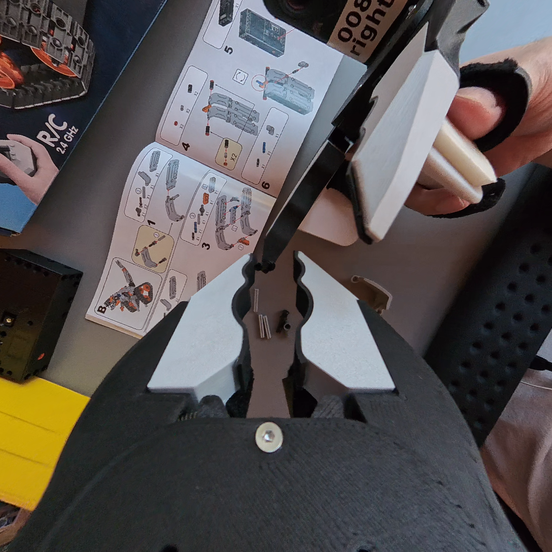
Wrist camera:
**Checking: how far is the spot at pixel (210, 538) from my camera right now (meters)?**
0.038

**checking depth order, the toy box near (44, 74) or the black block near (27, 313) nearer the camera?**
toy box

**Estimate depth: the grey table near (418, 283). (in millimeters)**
241

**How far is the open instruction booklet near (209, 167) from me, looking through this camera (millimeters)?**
220

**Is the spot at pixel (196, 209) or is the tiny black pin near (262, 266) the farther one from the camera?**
spot at pixel (196, 209)

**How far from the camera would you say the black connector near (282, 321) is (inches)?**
9.2

